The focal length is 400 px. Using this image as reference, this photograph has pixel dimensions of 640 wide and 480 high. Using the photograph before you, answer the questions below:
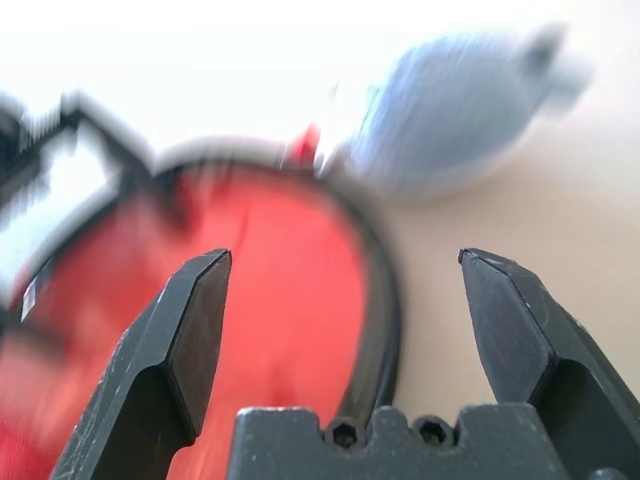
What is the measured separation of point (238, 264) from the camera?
0.203m

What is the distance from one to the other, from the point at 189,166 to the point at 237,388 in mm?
132

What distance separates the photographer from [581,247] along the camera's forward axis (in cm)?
19.4

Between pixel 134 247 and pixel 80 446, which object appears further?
pixel 134 247

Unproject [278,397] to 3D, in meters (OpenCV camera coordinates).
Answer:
(-0.017, 0.065, 0.163)

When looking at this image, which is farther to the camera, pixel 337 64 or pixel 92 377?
pixel 337 64

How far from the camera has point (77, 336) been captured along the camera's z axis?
0.189 m

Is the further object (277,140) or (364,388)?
(277,140)

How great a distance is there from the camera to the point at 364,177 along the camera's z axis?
22.9 cm

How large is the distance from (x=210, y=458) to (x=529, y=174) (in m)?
0.211

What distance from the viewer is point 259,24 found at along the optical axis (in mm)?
334

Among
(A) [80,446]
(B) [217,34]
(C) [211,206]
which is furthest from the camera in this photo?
(B) [217,34]

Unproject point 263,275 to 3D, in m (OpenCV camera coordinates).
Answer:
(-0.028, 0.018, 0.198)

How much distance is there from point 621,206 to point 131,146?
0.253 meters

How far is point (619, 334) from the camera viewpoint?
0.171 meters

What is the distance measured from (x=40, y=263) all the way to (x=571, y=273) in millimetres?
276

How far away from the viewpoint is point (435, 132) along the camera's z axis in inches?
7.74

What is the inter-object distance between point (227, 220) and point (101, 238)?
7.2 cm

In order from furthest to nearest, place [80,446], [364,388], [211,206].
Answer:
[211,206]
[364,388]
[80,446]

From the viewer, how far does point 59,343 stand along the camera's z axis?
18.7cm

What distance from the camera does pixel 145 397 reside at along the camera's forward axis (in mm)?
73

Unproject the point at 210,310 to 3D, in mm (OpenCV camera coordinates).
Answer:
(-28, 18, 101)
